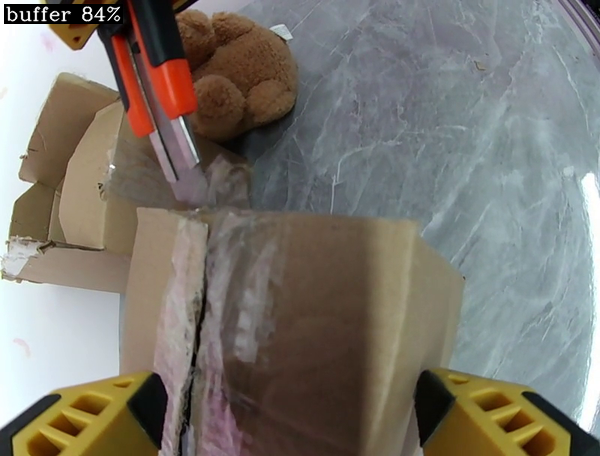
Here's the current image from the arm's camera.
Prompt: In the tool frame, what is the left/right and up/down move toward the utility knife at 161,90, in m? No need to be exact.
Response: 0.05 to the left and 0.09 up

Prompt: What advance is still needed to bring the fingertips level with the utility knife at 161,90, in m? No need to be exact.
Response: 0.04

